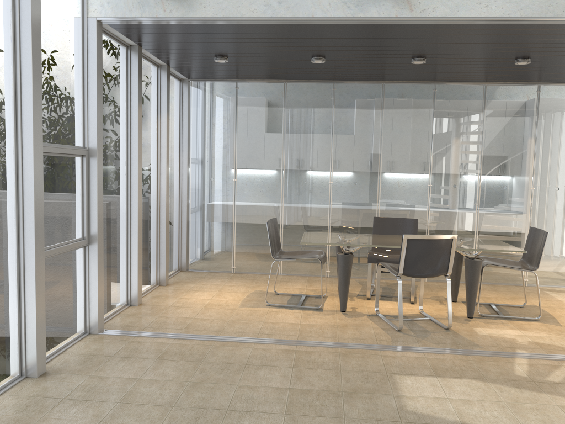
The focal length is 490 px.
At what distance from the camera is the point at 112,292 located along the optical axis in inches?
190

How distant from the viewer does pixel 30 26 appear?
3186 mm

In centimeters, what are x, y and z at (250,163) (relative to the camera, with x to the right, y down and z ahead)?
(-44, -68, 681)

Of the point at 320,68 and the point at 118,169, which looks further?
the point at 320,68

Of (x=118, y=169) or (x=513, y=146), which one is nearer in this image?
(x=118, y=169)

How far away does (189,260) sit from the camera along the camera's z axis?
7039 mm

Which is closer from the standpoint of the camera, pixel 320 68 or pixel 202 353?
pixel 202 353

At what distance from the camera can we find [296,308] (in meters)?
5.27

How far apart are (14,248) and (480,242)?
450 cm

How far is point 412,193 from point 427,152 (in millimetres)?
578

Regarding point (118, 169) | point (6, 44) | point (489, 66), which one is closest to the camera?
point (6, 44)

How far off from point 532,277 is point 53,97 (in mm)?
6123

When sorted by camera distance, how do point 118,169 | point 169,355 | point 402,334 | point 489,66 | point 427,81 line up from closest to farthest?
point 169,355, point 402,334, point 118,169, point 489,66, point 427,81

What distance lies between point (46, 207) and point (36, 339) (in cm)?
95

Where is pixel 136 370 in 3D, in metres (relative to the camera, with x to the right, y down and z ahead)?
(-1.06, 1.15, 3.56)

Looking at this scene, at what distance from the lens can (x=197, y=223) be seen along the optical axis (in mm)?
6976

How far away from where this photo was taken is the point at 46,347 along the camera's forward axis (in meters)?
3.69

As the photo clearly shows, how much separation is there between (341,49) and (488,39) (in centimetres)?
136

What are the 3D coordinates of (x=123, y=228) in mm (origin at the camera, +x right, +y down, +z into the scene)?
(-1637, 168, 5051)

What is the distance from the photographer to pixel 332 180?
6.72m

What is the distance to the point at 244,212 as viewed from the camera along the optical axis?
6.87 metres

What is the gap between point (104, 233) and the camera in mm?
4597

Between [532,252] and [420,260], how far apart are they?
1626 millimetres
